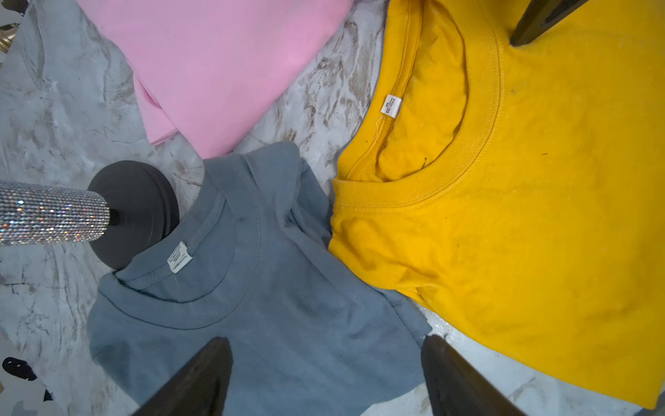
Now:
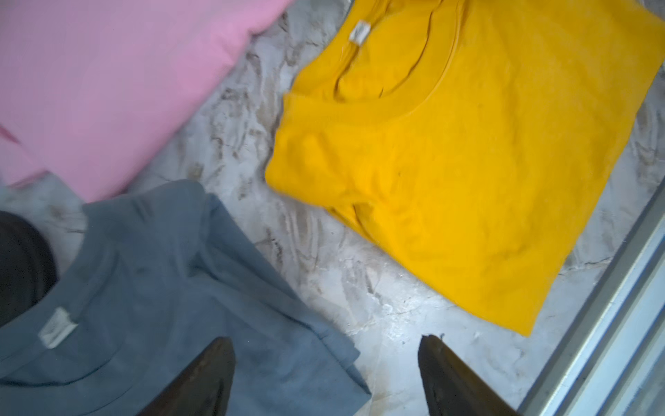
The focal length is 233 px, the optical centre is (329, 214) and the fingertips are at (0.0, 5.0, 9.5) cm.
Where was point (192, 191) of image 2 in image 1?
[291, 152]
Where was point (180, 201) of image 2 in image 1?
[282, 160]
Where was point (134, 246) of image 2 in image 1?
[239, 198]
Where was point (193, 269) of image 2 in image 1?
[287, 221]
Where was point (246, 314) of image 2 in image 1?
[326, 269]
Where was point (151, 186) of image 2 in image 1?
[252, 148]
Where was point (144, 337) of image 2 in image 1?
[240, 276]
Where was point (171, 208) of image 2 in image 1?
[273, 166]
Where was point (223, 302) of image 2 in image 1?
[308, 255]
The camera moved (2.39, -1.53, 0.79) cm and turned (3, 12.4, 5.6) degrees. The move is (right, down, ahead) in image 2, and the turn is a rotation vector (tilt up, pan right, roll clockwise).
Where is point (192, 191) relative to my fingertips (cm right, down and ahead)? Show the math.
Match in image 1: (291, 152)
Lens distortion: small
Without the rotation = (291, 152) rotated by (-3, -12.4, -5.6) degrees = (232, 168)
Parallax in x = 232 - 192 = 40 px
Pixels from centre = 232 - 329 = -97 px
Depth = (focal length * move right - pixels from centre * move ahead) / parallax = (233 * 2.39 - (-97) * 0.79) / 40 = (556.87 - (-76.63)) / 40 = 633.5 / 40 = 15.8 cm
Right of the camera = (x - centre x) * depth / focal length = (192 - 329) * 15.8 / 233 = -9.3 cm
Down from the camera = (y - centre y) * depth / focal length = (191 - 214) * 15.8 / 233 = -1.6 cm
From the fingertips = (right, down, depth) - fingertips = (-9.3, -1.6, 15.8) - (0.0, 5.0, 9.5) = (-9.3, -6.6, 6.3) cm
Between the fingers? no
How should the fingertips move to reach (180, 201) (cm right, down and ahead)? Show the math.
Match in image 1: (282, 160)
Lens distortion: small
Without the rotation = (282, 160) rotated by (-3, -12.4, -5.6) degrees = (222, 177)
Parallax in x = 222 - 180 = 42 px
Pixels from centre = 222 - 329 = -107 px
Depth = (focal length * move right - pixels from centre * move ahead) / parallax = (233 * 2.39 - (-107) * 0.79) / 42 = (556.87 - (-84.53)) / 42 = 641.4 / 42 = 15.3 cm
Right of the camera = (x - centre x) * depth / focal length = (180 - 329) * 15.3 / 233 = -9.8 cm
Down from the camera = (y - centre y) * depth / focal length = (201 - 214) * 15.3 / 233 = -0.9 cm
From the fingertips = (right, down, depth) - fingertips = (-9.8, -0.9, 15.3) - (0.0, 5.0, 9.5) = (-9.8, -5.9, 5.8) cm
Between the fingers? no
